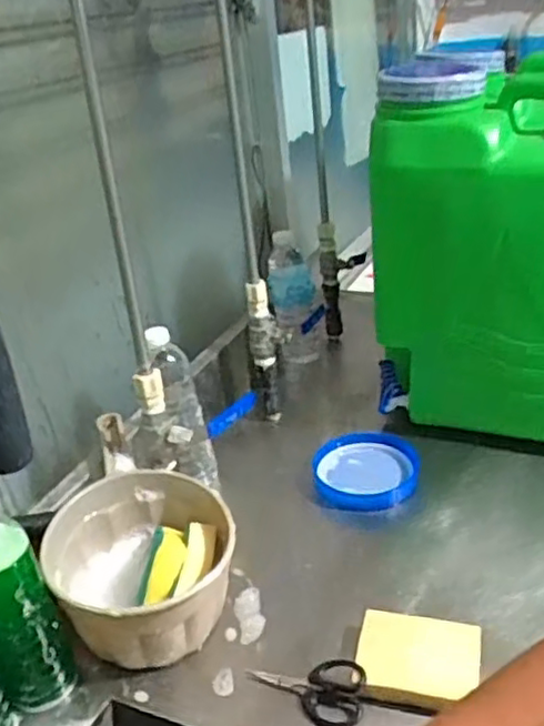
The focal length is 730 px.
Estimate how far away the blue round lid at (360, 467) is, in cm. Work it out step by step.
Endpoints: (311, 471), (420, 471)
True span ~ 13.0 cm
Span in the image = 420 - 311 = 109 px
Depth = focal length * true span / span in the image = 730 * 13.0 / 109 = 87.1 cm
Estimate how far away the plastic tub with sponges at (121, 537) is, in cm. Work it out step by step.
Endpoints: (139, 468), (139, 670)
True span ~ 18.9 cm
Span in the image = 670 - 468 = 202 px
Depth = focal length * true span / span in the image = 730 * 18.9 / 202 = 68.3 cm
